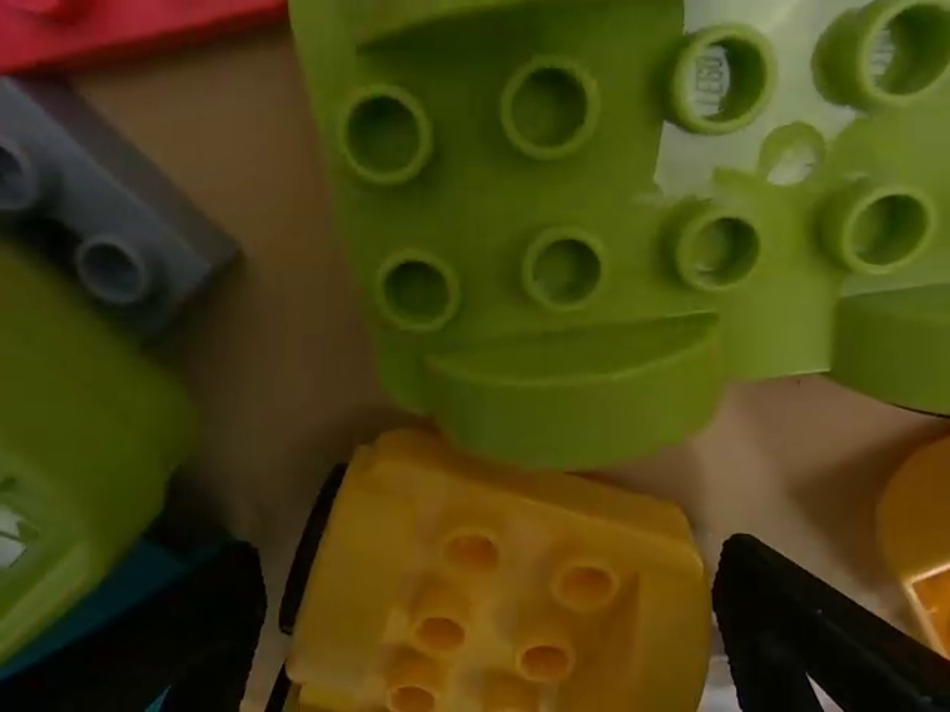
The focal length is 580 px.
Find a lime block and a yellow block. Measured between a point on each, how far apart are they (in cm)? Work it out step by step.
Lime block: at (89, 430), depth: about 6.4 cm
Yellow block: at (646, 608), depth: about 8.2 cm
Difference across the image: about 7.2 cm
Depth difference = 8.2 - 6.4 = 1.8 cm
Straight-line distance = sqrt(difference across the image^2 + depth difference^2) = sqrt(7.2^2 + 1.8^2) = 7.4 cm
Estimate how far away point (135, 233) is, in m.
0.077
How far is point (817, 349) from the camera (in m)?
0.068
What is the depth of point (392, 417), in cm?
9.7
